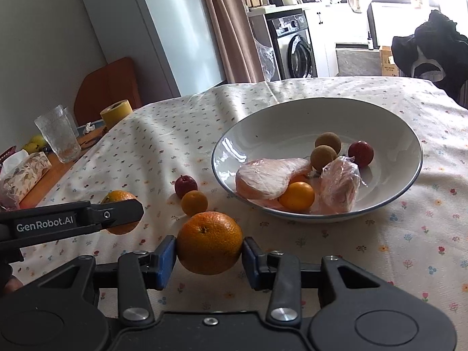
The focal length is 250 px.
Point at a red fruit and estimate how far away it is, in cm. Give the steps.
Location: (185, 184)
Endpoints: (175, 190), (194, 179)
Size in pixels = √((194 - 175)² + (190 - 179)²) = 22 px
True size ≈ 2.3 cm
Depth = focal length × true size / size in pixels = 250 × 2.3 / 22 = 26.1 cm
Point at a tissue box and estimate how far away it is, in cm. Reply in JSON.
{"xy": [21, 179], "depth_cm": 44.0}
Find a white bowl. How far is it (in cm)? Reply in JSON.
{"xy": [283, 130], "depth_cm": 29.6}
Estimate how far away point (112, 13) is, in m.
0.972
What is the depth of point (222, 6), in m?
1.044
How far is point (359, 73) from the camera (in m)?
2.162
